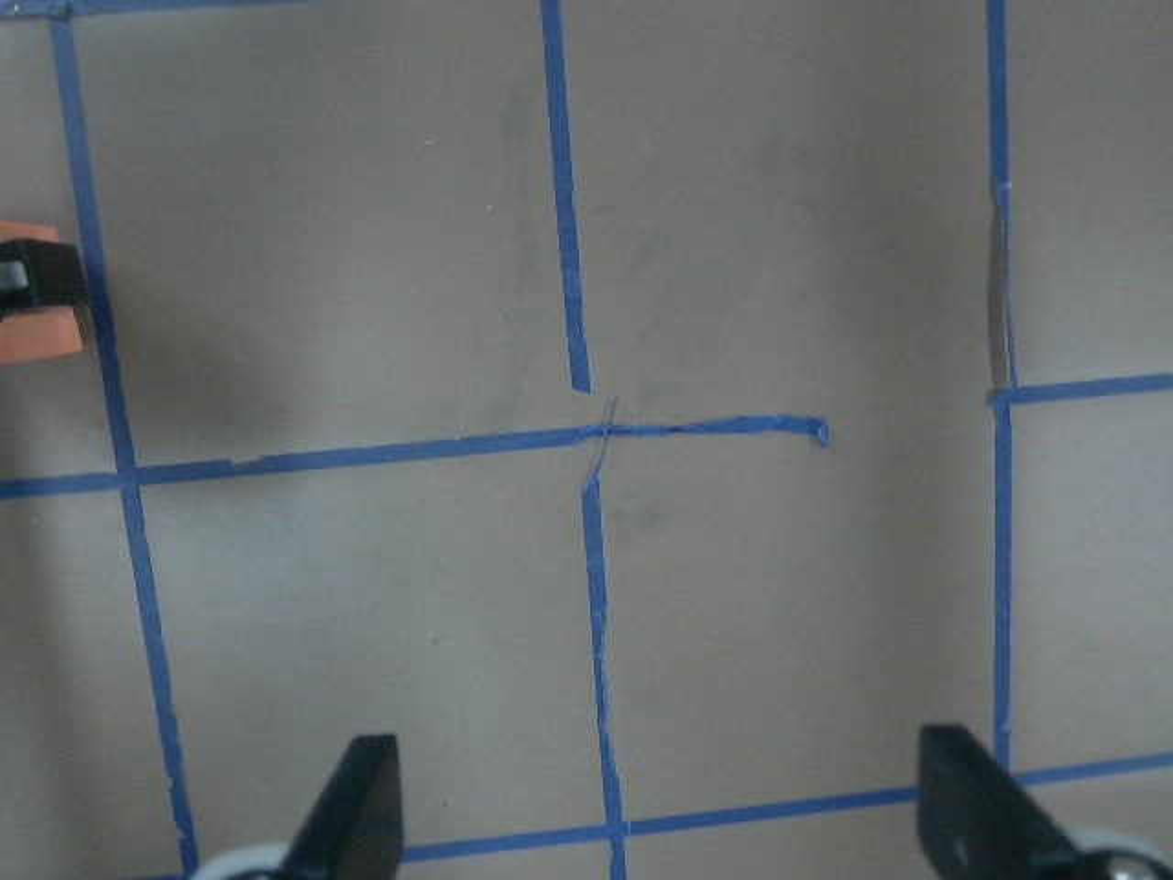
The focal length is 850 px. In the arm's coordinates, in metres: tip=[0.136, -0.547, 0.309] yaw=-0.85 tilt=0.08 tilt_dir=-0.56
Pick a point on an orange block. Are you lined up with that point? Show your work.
Orange block: at (39, 334)
Where the gripper would land: (571, 503)
Gap right in the image ~ -0.246 m
Gap up in the image ~ 0.095 m
Image right, in the arm's axes = (cos(yaw), sin(yaw)) = (cos(-0.85), sin(-0.85)) = (0.660, -0.751)
Image up, in the arm's axes = (-sin(yaw), cos(yaw)) = (0.751, 0.660)
Move = gap right * image right + gap up * image up = -0.246 * (0.660, -0.751) + 0.095 * (0.751, 0.660) = (-0.091, 0.247) m
Goal = tip + move = (0.136, -0.547) + (-0.091, 0.247) = (0.045, -0.300) m
Length of the move = sqrt((-0.091)**2 + 0.247**2) = 0.263 m
Lined up (within 0.02 m)? 0.263 >= 0.02, so no
